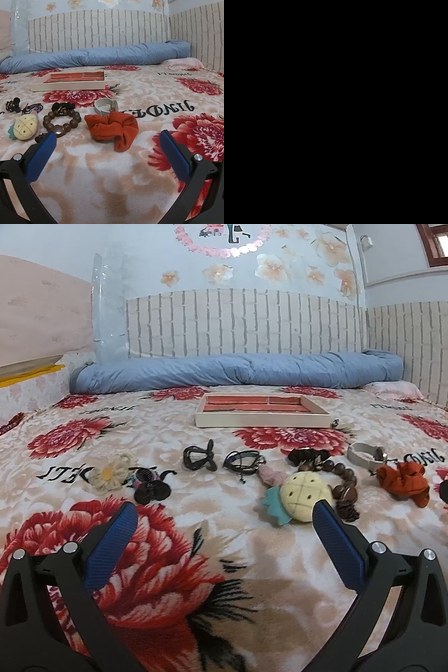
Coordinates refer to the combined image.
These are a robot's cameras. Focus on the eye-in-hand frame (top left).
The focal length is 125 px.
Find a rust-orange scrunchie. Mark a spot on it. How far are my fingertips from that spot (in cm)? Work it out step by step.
Where the fingertips would meet: at (108, 128), depth ≈ 12.9 cm
Rust-orange scrunchie: at (114, 128), depth ≈ 19.0 cm
Ahead = object depth − fingertip depth = 19.0 − 12.9 = 6.1 cm
Right of the fingertips ≈ 1.0 cm
Down from the fingertips ≈ 1.7 cm
Distance = √(ahead² + right² + down²) = √(6.1² + 1.0² + 1.7²) = 6.4 cm
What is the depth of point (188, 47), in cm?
96.5
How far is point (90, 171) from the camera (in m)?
0.144
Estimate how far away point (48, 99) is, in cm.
41.0
